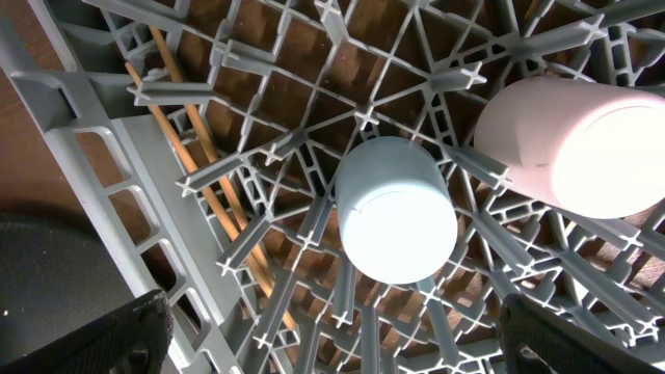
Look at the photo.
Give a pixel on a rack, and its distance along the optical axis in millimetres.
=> (157, 229), 227 millimetres
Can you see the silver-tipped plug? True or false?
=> false
